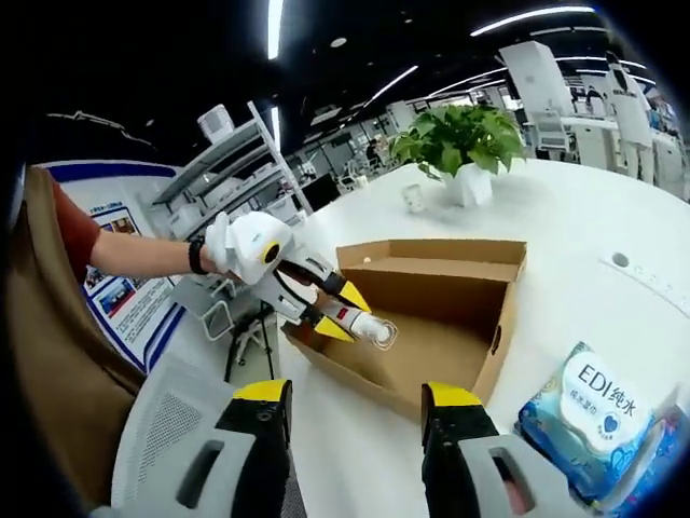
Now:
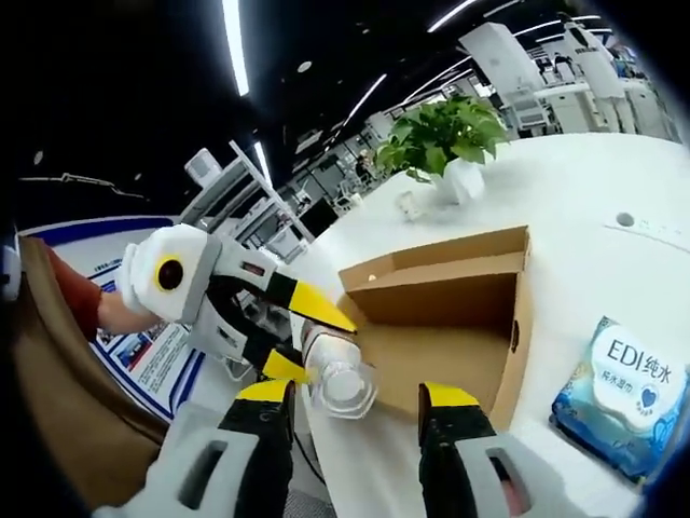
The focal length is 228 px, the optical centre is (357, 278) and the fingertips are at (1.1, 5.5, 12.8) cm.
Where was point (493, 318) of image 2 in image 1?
[475, 319]
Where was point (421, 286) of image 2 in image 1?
[413, 276]
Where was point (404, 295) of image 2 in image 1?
[396, 281]
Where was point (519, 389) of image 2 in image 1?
[492, 390]
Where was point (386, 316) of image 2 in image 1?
[374, 298]
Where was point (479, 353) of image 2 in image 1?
[457, 348]
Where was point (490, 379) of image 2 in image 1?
[464, 375]
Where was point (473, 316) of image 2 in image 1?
[457, 314]
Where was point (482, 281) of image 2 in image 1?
[473, 283]
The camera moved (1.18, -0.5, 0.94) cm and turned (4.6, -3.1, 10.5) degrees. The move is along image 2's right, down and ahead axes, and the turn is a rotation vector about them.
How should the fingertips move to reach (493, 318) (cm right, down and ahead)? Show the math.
Same point in image 1: (475, 319)
Lens distortion: too large to triangulate
Depth by eye ≈ 24.5 cm
Right of the camera ≈ 16.9 cm
Down from the camera ≈ 5.0 cm
From the fingertips = (right, down, depth) - fingertips = (16.9, 5.0, 24.5) - (1.1, 5.5, 12.8) = (15.8, -0.5, 11.7) cm
Would closing now pinch that exact spot? no
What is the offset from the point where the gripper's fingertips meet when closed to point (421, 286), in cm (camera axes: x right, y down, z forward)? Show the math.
Same point in image 1: (413, 276)
Lens distortion: small
With the camera's turn undone = (413, 276) rotated by (-4.6, 3.1, -10.5) degrees = (427, 283)
Disparity in x = 427 - 421 = 6 px, too small to triangulate
Depth by eye ≈ 28.7 cm
Right of the camera = (x - centre x) × depth / focal length = (421 - 357) × 28.7 / 228 = 8.1 cm
Down from the camera = (y - centre y) × depth / focal length = (286 - 278) × 28.7 / 228 = 1.0 cm
From the fingertips = (right, down, depth) - fingertips = (8.1, 1.0, 28.7) - (1.1, 5.5, 12.8) = (7.0, -4.5, 15.9) cm
Would closing now pinch that exact spot? no
